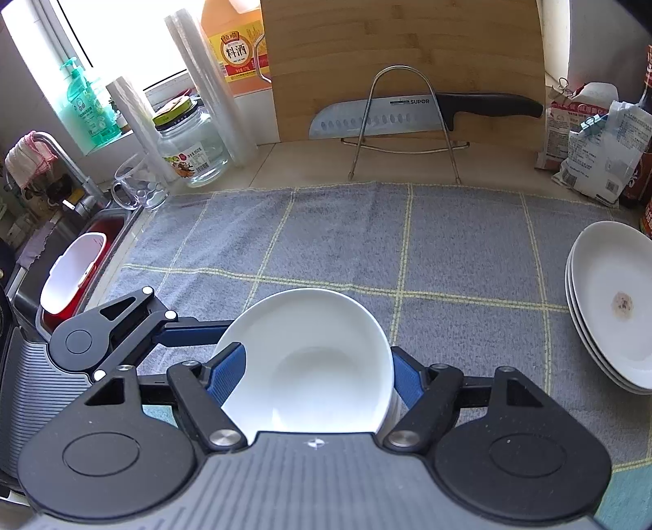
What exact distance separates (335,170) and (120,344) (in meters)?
0.357

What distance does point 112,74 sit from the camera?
1.669 feet

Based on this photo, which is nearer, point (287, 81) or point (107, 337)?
point (107, 337)

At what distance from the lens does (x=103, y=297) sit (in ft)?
1.304

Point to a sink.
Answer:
(42, 277)

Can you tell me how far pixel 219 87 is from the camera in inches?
14.63

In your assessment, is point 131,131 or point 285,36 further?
point 131,131

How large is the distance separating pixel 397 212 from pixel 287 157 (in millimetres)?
225

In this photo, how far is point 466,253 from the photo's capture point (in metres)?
0.282

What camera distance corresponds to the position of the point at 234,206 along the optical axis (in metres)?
0.416

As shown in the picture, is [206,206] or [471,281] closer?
[471,281]

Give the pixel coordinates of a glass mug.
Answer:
(135, 188)

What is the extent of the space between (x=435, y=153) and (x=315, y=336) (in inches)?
13.58

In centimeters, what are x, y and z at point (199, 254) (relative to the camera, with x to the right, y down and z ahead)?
(-15.4, -3.3, 38.1)

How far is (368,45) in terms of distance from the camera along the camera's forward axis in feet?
0.906

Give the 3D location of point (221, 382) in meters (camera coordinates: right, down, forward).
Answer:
(-0.036, 0.040, 0.109)

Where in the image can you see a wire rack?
(408, 114)

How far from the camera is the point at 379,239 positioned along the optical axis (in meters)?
0.321

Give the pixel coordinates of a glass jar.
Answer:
(192, 151)

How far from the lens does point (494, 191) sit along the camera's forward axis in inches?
12.49

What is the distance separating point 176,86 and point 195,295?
1.761ft

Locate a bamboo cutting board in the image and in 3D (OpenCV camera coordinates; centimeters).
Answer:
(404, 61), at (10.3, -25.3, 27.5)
